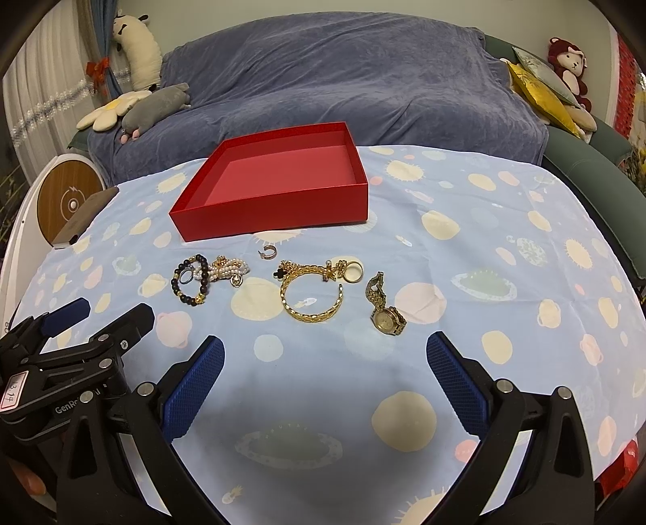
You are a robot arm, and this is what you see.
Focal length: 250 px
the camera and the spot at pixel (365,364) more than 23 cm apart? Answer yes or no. No
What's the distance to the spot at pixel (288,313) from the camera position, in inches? 8.4 in
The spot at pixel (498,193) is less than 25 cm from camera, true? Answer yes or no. No
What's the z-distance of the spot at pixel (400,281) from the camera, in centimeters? 22.9 cm
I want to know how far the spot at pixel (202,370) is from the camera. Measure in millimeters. 84 mm
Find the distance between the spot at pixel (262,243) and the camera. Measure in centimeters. 27.9 cm
